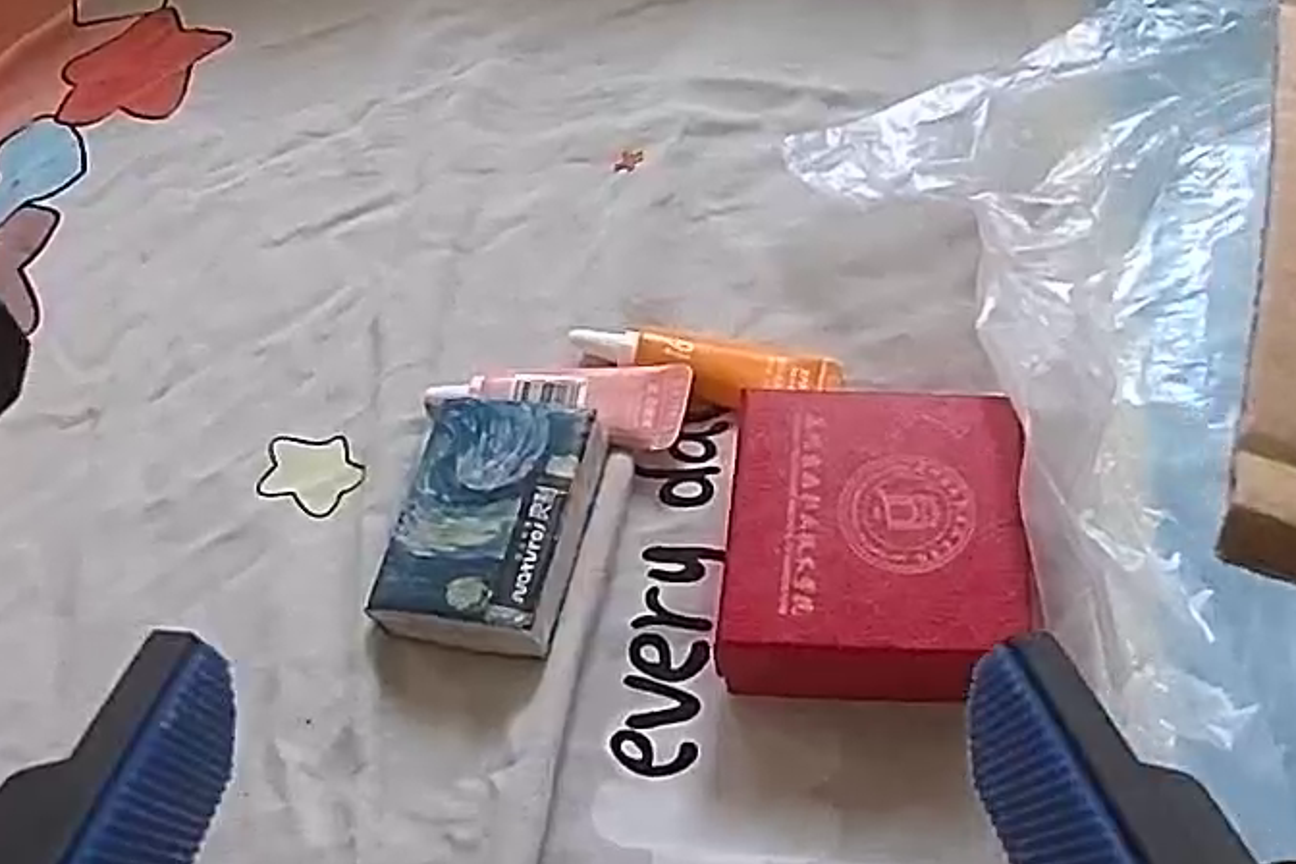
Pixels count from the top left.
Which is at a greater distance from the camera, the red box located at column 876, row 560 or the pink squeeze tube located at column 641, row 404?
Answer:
The pink squeeze tube.
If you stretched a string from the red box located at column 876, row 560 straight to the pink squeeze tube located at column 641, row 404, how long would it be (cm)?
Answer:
8.3 centimeters.
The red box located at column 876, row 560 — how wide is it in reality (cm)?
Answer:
6.8 centimeters.
